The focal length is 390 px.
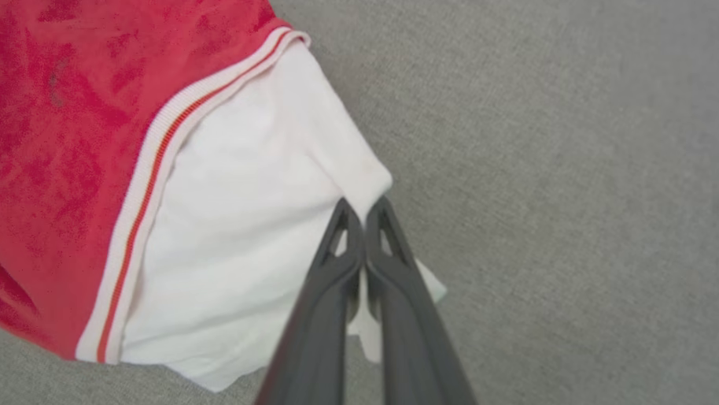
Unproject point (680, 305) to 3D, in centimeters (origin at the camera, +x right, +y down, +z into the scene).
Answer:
(16.5, 5.3, 19.5)

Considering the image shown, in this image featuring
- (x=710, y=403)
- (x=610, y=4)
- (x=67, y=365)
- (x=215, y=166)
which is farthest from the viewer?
(x=610, y=4)

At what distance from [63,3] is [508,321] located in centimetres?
26.4

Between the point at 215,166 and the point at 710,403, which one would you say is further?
the point at 710,403

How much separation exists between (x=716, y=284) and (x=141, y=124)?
11.63 inches

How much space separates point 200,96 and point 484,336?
16.5 cm

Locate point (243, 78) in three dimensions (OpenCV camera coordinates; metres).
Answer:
(-0.047, -0.050, 0.152)

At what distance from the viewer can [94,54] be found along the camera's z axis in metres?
0.169

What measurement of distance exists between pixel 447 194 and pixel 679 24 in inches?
7.61

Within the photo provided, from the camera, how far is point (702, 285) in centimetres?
19.8

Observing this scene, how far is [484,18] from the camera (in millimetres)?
205

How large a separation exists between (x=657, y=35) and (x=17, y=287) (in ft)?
1.184

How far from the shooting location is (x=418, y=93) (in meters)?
0.192

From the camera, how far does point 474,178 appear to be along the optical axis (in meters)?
0.190

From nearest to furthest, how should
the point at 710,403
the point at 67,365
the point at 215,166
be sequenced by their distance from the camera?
the point at 215,166 → the point at 67,365 → the point at 710,403

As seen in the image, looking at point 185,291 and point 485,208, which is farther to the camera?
point 485,208

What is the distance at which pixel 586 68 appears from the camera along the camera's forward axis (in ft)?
0.683

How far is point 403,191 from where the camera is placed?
185mm

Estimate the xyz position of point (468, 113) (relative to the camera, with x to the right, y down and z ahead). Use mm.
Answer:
(56, -45, 194)

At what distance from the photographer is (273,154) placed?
0.139 metres

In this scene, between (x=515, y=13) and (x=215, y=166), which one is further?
(x=515, y=13)

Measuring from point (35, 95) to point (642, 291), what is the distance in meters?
0.309

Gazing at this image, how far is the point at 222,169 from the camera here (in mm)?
146
